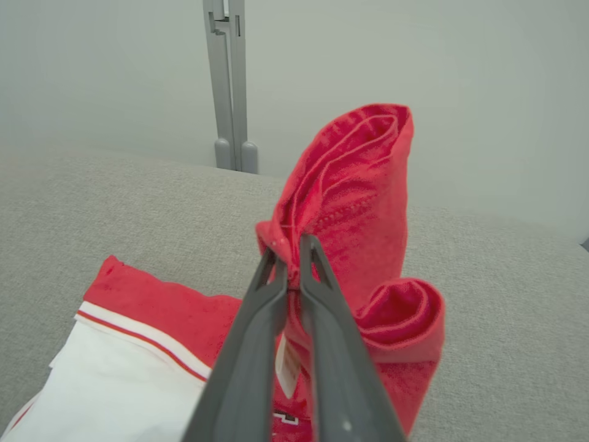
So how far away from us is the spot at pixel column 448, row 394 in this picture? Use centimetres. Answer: 24.5cm
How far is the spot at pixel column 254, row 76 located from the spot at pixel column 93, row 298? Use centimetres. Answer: 53.6cm
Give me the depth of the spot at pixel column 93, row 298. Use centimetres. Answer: 24.4cm
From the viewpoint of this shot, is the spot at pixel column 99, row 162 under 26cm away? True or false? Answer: false
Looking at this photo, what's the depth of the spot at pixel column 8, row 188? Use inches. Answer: 14.3in
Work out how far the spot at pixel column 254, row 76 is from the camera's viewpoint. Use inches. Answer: 24.6in
